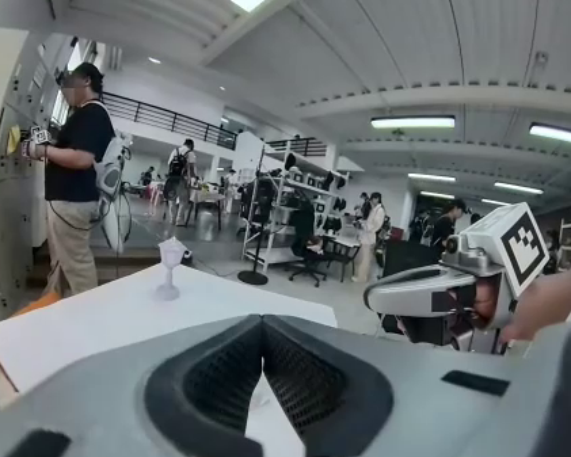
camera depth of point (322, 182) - 3939mm.
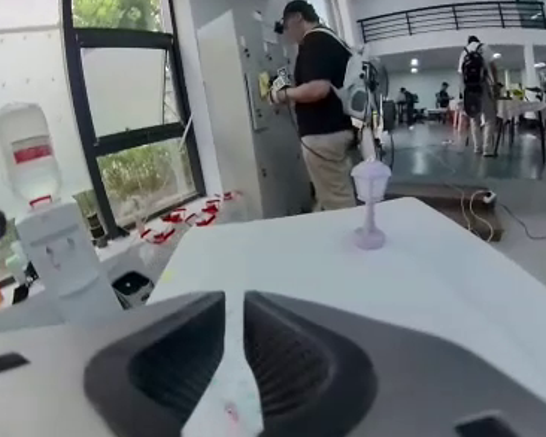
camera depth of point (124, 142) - 1371mm.
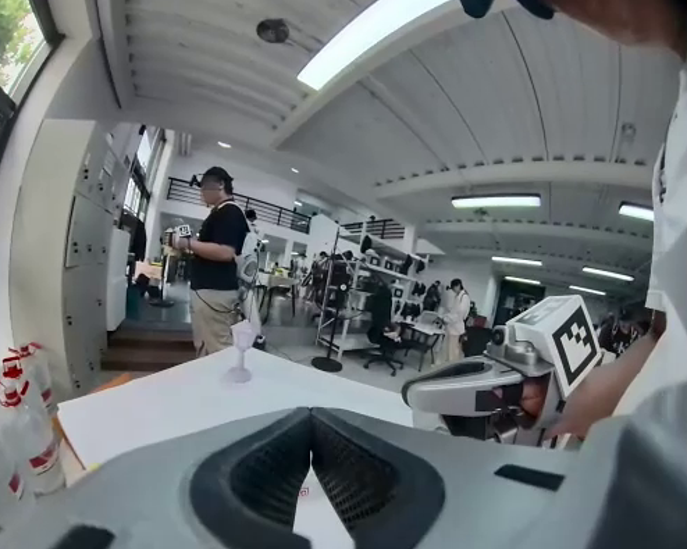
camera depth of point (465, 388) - 155mm.
